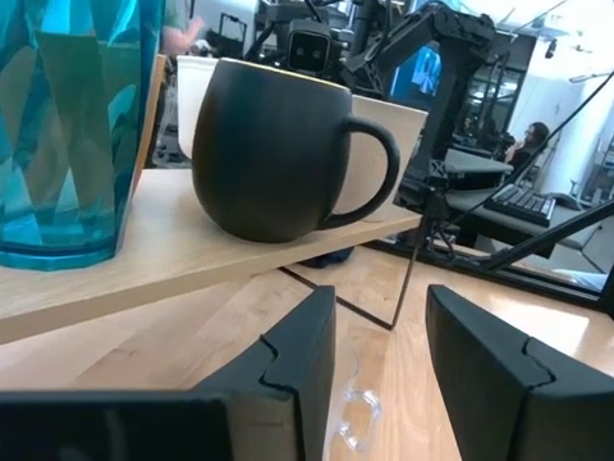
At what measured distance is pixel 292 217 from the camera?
266 millimetres

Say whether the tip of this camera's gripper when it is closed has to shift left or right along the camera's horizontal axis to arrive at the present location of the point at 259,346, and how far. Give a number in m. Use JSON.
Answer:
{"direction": "left", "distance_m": 0.028}

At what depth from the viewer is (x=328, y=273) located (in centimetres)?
63.1

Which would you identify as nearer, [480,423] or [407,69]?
[480,423]

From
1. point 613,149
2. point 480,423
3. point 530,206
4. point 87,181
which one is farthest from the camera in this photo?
point 613,149

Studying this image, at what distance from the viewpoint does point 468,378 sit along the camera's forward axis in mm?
76

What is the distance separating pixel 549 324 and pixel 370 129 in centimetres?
52.6

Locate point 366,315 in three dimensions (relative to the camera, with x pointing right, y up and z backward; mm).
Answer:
(77, -109, -528)

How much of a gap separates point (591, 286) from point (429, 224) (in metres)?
0.348

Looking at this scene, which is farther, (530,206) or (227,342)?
(530,206)

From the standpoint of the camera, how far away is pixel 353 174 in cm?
35.0

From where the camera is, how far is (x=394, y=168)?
26.4cm

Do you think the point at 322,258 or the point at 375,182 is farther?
the point at 322,258

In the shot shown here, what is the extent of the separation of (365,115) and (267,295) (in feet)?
0.928

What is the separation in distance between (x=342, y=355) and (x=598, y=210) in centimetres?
54.8

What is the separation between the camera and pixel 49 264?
0.202 metres

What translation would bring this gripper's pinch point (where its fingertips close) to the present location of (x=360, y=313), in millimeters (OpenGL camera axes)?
(49, -86, -424)

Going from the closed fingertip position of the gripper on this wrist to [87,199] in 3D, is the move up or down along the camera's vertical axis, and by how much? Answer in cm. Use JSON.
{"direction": "up", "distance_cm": 3.5}

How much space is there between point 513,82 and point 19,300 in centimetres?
491.3

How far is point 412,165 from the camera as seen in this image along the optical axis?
0.713 m

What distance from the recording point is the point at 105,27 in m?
0.180

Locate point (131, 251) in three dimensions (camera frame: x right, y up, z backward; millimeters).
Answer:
(-96, -12, -237)

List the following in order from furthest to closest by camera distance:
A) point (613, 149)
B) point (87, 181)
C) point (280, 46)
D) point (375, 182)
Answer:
point (613, 149) > point (280, 46) > point (375, 182) > point (87, 181)

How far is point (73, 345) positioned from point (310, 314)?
37.2 cm

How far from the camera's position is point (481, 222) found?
1005mm

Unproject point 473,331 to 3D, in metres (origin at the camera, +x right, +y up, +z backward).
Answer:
(0.031, -0.019, -0.075)

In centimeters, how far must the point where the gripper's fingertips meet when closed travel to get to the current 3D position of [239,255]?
16.0
